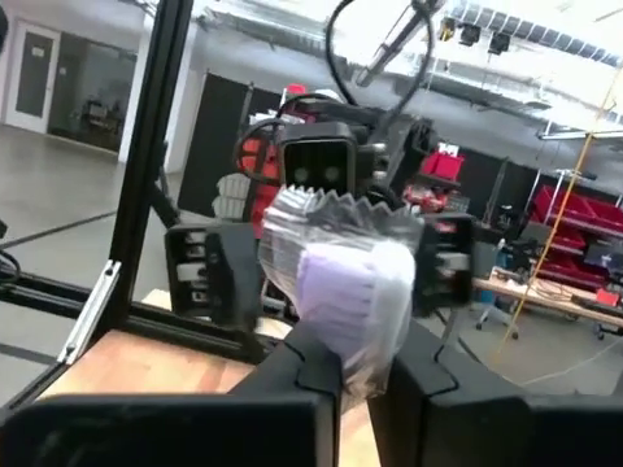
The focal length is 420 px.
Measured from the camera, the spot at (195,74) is 4.73 meters away.
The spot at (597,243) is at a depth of 4.63 meters.
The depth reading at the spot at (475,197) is 4.88 meters.
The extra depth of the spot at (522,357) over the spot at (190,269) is 3.10 meters.
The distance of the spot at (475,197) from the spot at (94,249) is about 3.99 meters.
